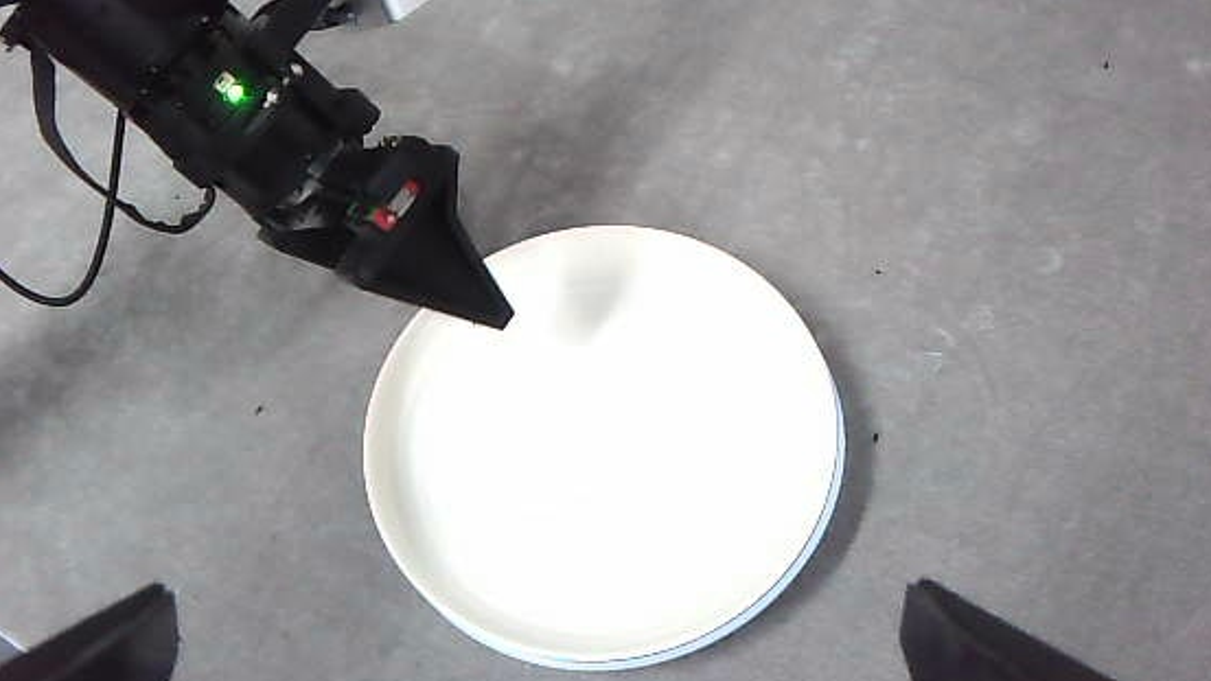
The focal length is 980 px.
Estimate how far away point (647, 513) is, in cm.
42.4
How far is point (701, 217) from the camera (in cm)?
50.3
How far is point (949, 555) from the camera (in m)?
0.389
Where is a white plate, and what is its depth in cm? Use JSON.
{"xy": [603, 443], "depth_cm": 44.4}
